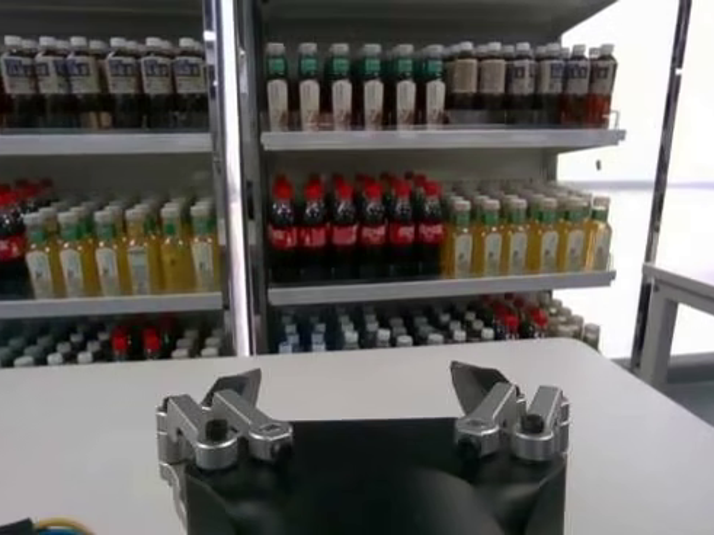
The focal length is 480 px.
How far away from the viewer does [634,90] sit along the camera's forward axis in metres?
1.675

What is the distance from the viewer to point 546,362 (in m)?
0.601

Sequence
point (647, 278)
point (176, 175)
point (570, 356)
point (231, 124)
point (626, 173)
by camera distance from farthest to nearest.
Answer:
1. point (626, 173)
2. point (176, 175)
3. point (647, 278)
4. point (231, 124)
5. point (570, 356)

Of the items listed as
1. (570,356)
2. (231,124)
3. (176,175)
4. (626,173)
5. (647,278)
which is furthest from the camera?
(626,173)

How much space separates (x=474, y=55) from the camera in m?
1.139

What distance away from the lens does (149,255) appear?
1092mm

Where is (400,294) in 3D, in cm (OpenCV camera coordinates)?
(10.4, 6.5, 116.4)

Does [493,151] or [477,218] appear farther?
[493,151]

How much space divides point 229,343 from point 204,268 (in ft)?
0.624

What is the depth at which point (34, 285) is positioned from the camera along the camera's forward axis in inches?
41.99

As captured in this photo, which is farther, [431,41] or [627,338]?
[627,338]

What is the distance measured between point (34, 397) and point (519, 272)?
3.437ft

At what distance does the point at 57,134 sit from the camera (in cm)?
101.4

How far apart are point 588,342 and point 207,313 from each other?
103.6 cm

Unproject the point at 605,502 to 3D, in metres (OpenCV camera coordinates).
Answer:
(0.189, 0.179, 0.366)

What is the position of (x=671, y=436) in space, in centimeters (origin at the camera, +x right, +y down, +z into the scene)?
(29.0, 15.6, 44.5)

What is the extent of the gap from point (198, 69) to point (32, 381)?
2.520 feet

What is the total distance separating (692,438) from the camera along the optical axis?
1.451 ft

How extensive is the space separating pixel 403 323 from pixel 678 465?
0.955 meters

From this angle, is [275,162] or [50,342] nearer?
[50,342]

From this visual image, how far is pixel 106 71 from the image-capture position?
3.375 ft

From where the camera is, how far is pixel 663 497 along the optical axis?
0.371 metres

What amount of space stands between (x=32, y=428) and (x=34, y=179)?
1.107 m
